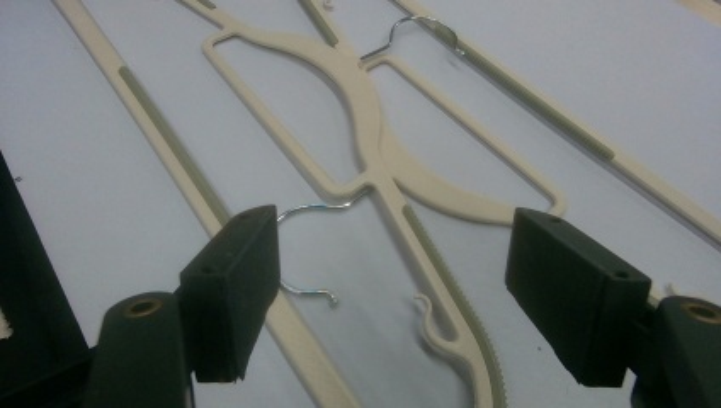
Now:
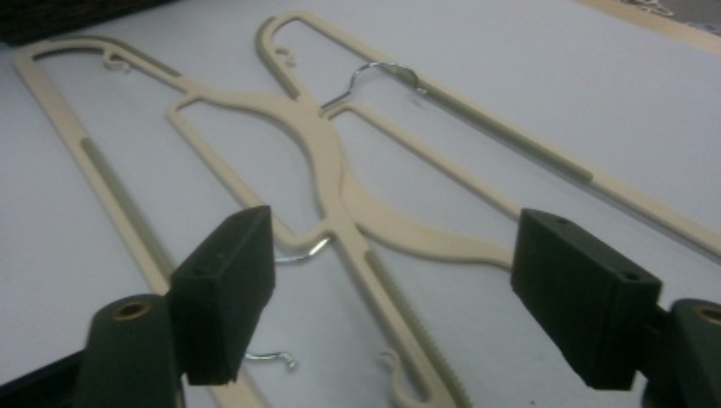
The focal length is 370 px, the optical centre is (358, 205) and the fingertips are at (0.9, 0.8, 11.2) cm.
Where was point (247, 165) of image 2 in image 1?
[287, 111]
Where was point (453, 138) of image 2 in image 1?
[486, 104]
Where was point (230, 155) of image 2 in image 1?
[270, 99]
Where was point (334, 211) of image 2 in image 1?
[373, 165]
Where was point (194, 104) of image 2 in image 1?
[231, 41]
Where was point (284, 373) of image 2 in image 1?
[327, 307]
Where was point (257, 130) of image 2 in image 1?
[295, 74]
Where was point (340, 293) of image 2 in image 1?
[377, 241]
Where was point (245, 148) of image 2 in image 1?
[285, 93]
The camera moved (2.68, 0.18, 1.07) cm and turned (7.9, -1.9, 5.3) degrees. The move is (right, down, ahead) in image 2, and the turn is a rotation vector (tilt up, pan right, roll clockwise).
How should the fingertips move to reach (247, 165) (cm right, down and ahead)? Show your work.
Same point in image 1: (287, 111)
Lens distortion: small
With the camera's turn undone = (287, 111) rotated by (-7.9, 1.9, -5.3) degrees = (295, 170)
Shift in x = 295 − 247 = 48 px
Pixels from centre = 295 − 358 = -63 px
Depth = (focal length × move right − pixels from centre × move ahead) ÷ shift = (370 × 2.68 − (-63) × 1.07) ÷ 48 = (991.6 − (-67.41)) ÷ 48 = 1059.01 ÷ 48 = 22.1 cm
Right of the camera = (x − centre x) × depth ÷ focal length = (247 − 358) × 22.1 ÷ 370 = -6.6 cm
Down from the camera = (y − centre y) × depth ÷ focal length = (165 − 205) × 22.1 ÷ 370 = -2.4 cm
From the fingertips = (right, down, depth) − fingertips = (-6.6, -2.4, 22.1) − (0.9, 0.8, 11.2) = (-7.5, -3.2, 10.9) cm
If I closed now, would that point be between the fingertips? no
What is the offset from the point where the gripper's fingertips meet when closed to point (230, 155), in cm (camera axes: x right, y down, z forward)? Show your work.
Same point in image 1: (270, 99)
Lens distortion: small
With the camera's turn undone = (270, 99) rotated by (-7.9, 1.9, -5.3) degrees = (278, 161)
Shift in x = 278 − 230 = 48 px
Pixels from centre = 278 − 358 = -80 px
Depth = (focal length × move right − pixels from centre × move ahead) ÷ shift = (370 × 2.68 − (-80) × 1.07) ÷ 48 = (991.6 − (-85.6)) ÷ 48 = 1077.2 ÷ 48 = 22.4 cm
Right of the camera = (x − centre x) × depth ÷ focal length = (230 − 358) × 22.4 ÷ 370 = -7.7 cm
Down from the camera = (y − centre y) × depth ÷ focal length = (155 − 205) × 22.4 ÷ 370 = -3.0 cm
From the fingertips = (right, down, depth) − fingertips = (-7.7, -3.0, 22.4) − (0.9, 0.8, 11.2) = (-8.6, -3.8, 11.2) cm
If I closed now, would that point be between the fingertips? no
